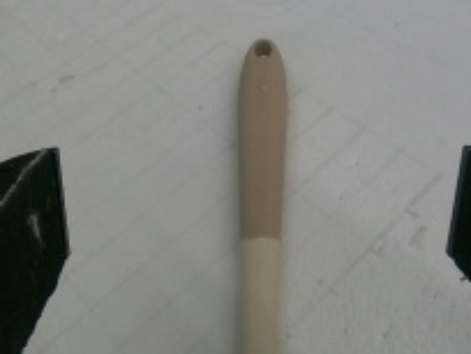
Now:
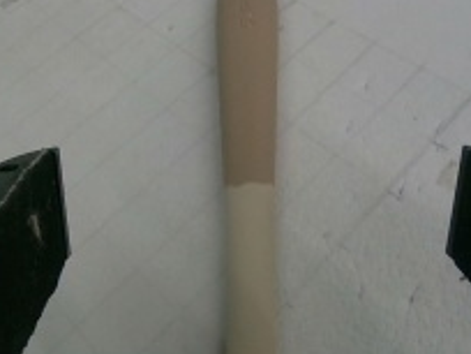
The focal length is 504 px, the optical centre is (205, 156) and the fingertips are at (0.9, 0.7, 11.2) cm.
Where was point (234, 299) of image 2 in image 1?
[247, 326]
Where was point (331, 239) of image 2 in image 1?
[324, 285]
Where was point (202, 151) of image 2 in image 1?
[222, 210]
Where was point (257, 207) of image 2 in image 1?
[268, 253]
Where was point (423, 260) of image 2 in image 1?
[395, 304]
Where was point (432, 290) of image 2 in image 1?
[402, 328]
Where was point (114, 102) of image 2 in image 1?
[152, 167]
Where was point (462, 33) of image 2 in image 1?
[436, 123]
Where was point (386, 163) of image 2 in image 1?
[370, 225]
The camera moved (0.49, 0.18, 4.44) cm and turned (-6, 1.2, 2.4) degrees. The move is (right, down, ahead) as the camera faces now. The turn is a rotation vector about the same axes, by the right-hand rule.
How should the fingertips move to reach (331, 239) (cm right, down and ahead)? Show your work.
In image 1: (324, 285)
Lens distortion: small
Without the rotation = (324, 285) rotated by (6, -1.2, -2.4) degrees = (315, 225)
Disparity in x = 315 - 331 = -16 px
Pixels from centre = 315 - 205 = 110 px
Depth = (focal length * move right - pixels from centre * move ahead) / disparity = (504 * 0.49 - 110 * 4.44) / (-16) = (246.96 - 488.4) / (-16) = -241.44 / (-16) = 15.1 cm
Right of the camera = (x - centre x) * depth / focal length = (331 - 205) * 15.1 / 504 = 3.8 cm
Down from the camera = (y - centre y) * depth / focal length = (239 - 156) * 15.1 / 504 = 2.5 cm
From the fingertips = (right, down, depth) - fingertips = (3.8, 2.5, 15.1) - (0.9, 0.7, 11.2) = (2.9, 1.8, 3.9) cm
Is that point where the fingertips would close? no
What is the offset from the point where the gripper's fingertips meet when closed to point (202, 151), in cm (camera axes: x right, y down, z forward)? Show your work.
In image 1: (222, 210)
Lens distortion: small, but the shift is too small to rely on once the turn is undone
Depth: about 17.3 cm
Right of the camera = (x - centre x) * depth / focal length = (202 - 205) * 17.3 / 504 = -0.1 cm
Down from the camera = (y - centre y) * depth / focal length = (151 - 156) * 17.3 / 504 = -0.2 cm
From the fingertips = (right, down, depth) - fingertips = (-0.1, -0.2, 17.3) - (0.9, 0.7, 11.2) = (-1.0, -0.9, 6.1) cm
Is that point where the fingertips would close? no
